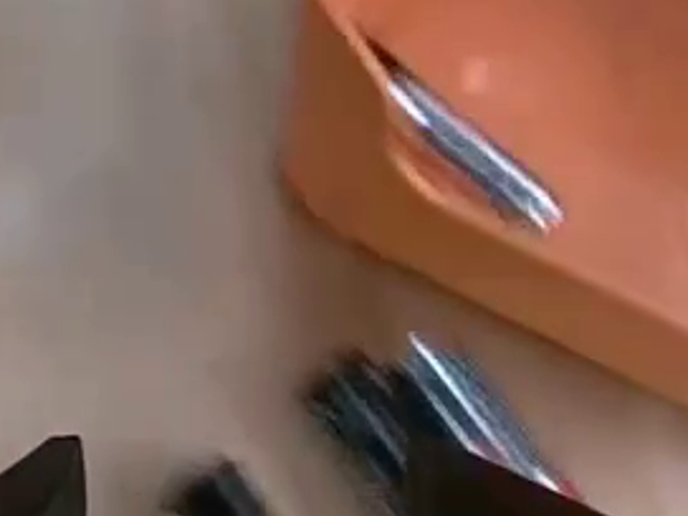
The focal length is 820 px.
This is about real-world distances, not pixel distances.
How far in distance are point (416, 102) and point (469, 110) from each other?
13mm

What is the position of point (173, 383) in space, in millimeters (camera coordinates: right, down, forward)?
(-30, 22, 141)

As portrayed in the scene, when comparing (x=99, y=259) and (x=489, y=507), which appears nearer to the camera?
(x=489, y=507)

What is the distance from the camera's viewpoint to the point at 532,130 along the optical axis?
17.5cm

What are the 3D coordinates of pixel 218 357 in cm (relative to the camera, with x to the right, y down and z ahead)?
(-2.3, 1.8, 14.5)

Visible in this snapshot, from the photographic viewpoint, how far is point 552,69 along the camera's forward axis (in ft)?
0.594

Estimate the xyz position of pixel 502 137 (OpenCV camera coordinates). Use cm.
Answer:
(2.9, -2.3, 17.2)

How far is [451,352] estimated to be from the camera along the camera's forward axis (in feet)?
0.487

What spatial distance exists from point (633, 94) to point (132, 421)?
0.396 feet

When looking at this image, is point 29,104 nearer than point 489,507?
No

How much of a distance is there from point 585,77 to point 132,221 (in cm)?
9.7

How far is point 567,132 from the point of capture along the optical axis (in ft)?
0.581

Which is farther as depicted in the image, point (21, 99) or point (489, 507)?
point (21, 99)

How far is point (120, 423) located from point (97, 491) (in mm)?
12

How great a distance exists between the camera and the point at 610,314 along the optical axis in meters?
0.134

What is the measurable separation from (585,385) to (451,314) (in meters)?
0.028

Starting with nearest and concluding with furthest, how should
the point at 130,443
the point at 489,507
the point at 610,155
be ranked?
the point at 489,507, the point at 130,443, the point at 610,155

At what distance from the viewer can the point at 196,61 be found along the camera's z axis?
167 mm

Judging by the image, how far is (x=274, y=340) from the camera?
0.149m

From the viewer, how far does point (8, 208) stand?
0.474 feet

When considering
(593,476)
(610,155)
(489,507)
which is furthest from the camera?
(610,155)

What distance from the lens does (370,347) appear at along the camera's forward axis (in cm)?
15.3

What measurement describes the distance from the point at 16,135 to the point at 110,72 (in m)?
0.023
